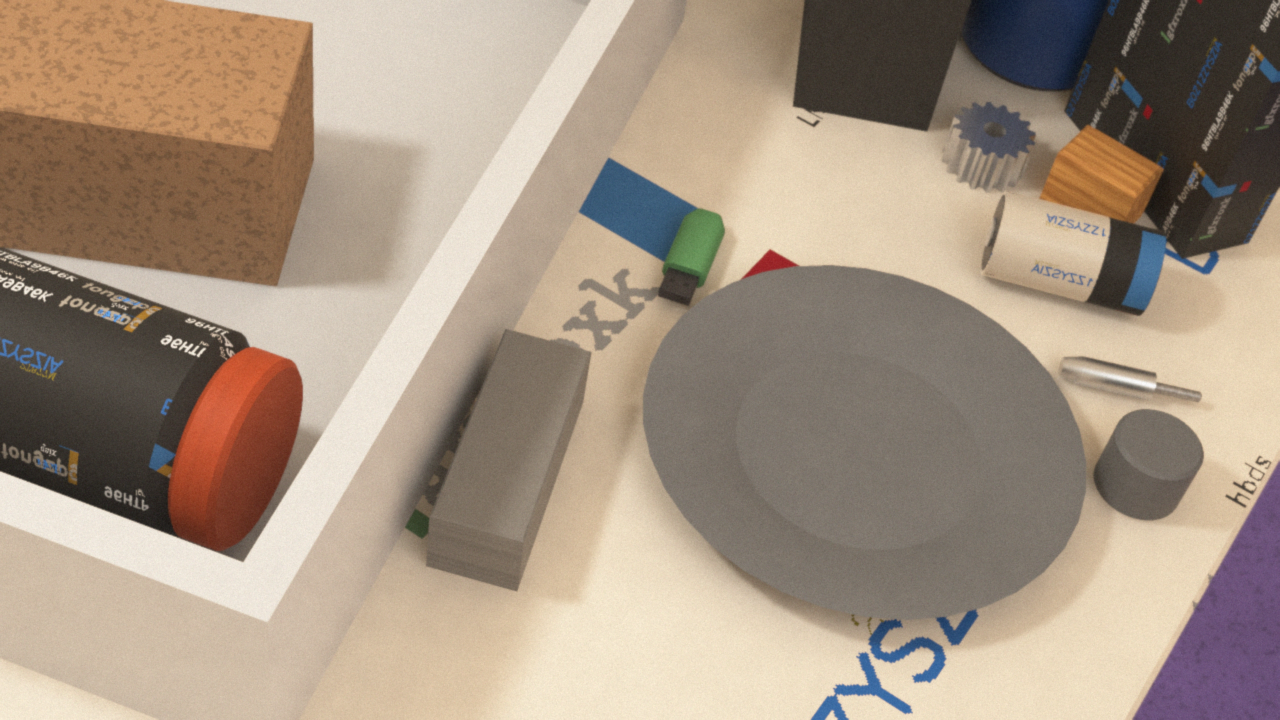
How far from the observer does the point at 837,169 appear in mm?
709

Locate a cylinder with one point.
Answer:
(1148, 464)

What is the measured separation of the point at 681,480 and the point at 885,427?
8.3 cm

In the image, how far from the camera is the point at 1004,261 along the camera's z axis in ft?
2.164

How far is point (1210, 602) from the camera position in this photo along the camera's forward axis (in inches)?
60.99

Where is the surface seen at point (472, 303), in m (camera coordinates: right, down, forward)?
(-0.052, -0.018, 0.556)

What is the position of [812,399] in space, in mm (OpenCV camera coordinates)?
(60, 14, 622)

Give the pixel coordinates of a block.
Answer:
(508, 460)

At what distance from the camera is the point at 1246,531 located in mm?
1607

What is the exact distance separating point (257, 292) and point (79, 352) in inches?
4.57

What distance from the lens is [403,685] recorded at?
1.746 ft

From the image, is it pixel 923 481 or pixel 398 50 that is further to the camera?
pixel 398 50

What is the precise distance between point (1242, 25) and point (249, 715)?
418 mm

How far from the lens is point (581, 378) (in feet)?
1.915

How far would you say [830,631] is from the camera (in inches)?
22.23

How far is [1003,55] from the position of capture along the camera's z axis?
74.8 centimetres

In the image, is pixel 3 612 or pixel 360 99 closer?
pixel 3 612

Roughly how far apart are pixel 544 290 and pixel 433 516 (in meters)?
0.131

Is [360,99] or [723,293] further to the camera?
[360,99]
